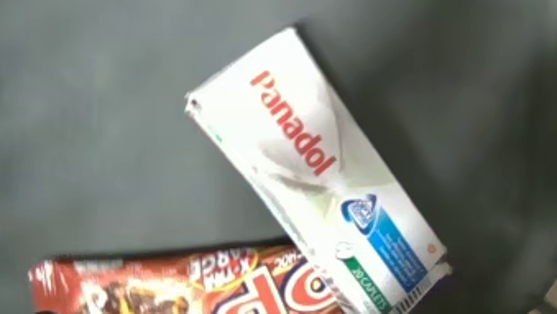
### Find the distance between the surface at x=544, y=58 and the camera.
27.4 cm.

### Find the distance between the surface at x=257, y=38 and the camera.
23.7 cm.

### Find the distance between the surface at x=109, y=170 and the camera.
23.4 cm.

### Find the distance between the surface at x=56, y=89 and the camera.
22.3 cm.

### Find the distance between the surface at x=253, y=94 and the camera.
21.6 cm.

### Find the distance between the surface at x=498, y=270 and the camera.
28.7 cm.

